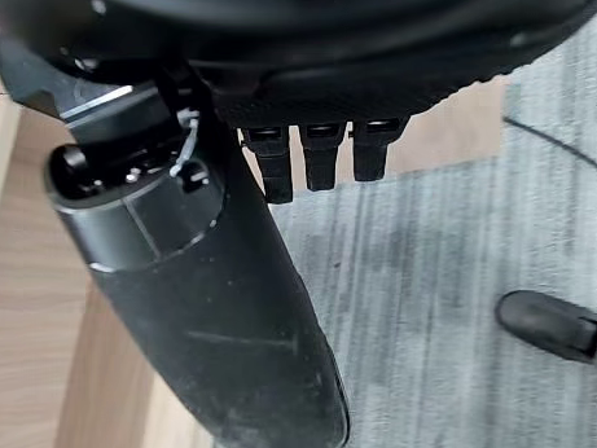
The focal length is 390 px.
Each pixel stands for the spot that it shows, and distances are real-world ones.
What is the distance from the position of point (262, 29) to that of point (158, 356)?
0.066 metres

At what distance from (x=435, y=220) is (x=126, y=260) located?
64.1 cm

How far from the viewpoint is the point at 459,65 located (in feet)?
0.192

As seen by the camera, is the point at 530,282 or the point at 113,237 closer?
the point at 113,237

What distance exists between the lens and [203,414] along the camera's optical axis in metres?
0.095

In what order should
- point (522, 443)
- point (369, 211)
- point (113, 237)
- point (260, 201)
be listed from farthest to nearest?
point (369, 211)
point (522, 443)
point (260, 201)
point (113, 237)

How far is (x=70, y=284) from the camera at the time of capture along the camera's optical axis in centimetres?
72.6

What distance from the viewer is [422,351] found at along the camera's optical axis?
0.624m

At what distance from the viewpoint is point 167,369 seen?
0.084 metres

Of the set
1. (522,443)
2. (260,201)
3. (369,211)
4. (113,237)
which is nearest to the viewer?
(113,237)

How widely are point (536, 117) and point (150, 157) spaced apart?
70.2 cm

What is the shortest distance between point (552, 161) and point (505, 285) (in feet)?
0.646

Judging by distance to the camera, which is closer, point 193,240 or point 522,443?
point 193,240

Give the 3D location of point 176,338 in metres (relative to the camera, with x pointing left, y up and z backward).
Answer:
(0.025, -0.023, -0.078)

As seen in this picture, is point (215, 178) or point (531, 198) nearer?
point (215, 178)

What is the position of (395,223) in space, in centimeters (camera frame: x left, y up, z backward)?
(-16.4, 0.2, -67.9)

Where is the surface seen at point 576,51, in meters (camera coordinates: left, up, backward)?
(-0.422, 0.263, -0.625)

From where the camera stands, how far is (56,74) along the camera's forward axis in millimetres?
56

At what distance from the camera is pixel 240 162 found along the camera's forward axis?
75 mm

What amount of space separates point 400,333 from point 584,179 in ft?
1.133

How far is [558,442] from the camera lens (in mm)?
539

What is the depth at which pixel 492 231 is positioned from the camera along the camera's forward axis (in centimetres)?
62.0

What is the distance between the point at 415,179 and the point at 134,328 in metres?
0.653
